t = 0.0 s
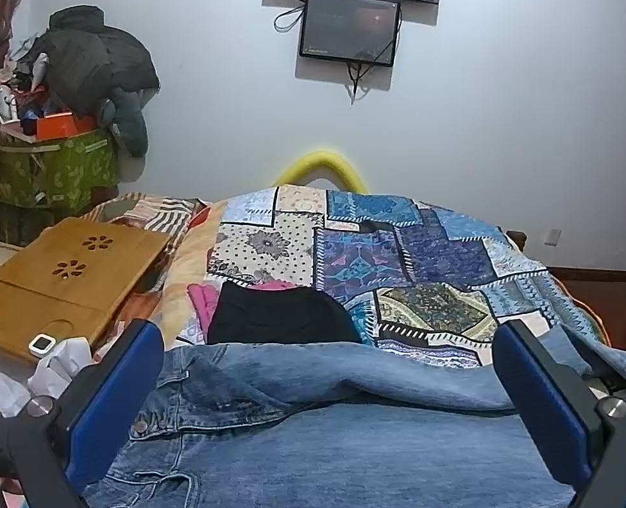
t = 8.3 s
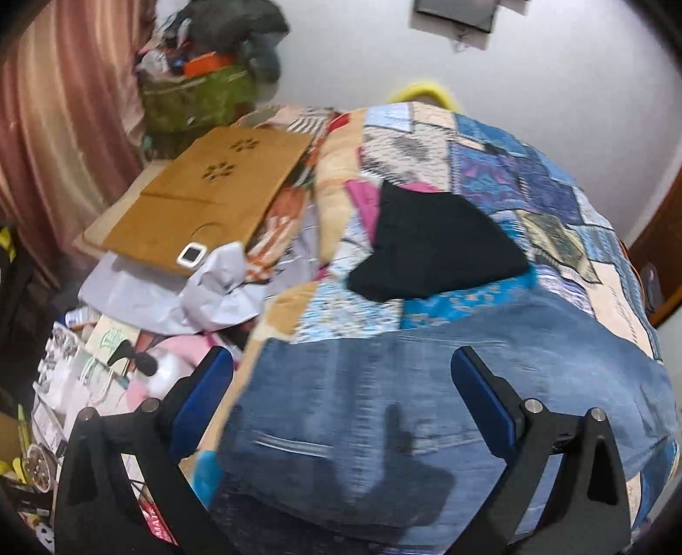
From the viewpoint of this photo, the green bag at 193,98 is 957 mm away.
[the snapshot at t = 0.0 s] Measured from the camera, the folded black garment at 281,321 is 657 mm away.
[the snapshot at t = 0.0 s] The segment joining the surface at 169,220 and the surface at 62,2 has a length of 1507 mm.
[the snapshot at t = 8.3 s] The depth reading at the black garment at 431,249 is 373 mm.
